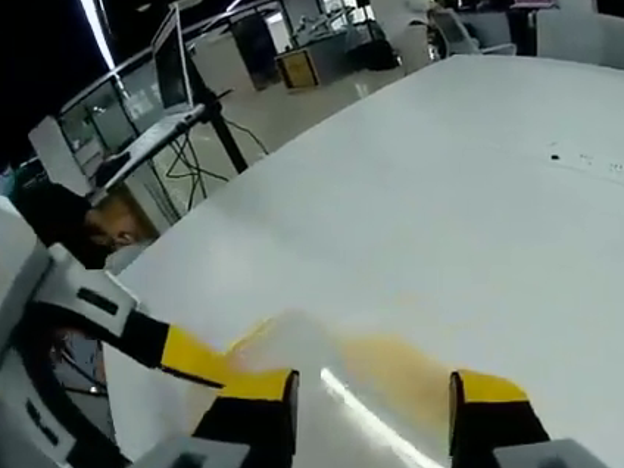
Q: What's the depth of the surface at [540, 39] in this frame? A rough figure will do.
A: 572 millimeters
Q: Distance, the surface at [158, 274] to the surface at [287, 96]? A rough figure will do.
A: 4328 millimeters
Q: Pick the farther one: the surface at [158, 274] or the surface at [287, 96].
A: The surface at [287, 96]
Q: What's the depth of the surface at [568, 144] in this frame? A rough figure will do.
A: 290 millimeters
